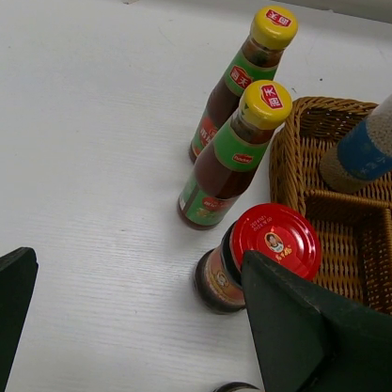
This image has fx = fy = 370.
Along the line the hand is pointing, how far ahead of the fingertips does the red-lidded jars at 278,233 lie? In metres, please.
0.076 meters
Need the left-right offset of the red-lidded jars at 278,233 wrt the fingertips. In metres, please.
0.097 meters right
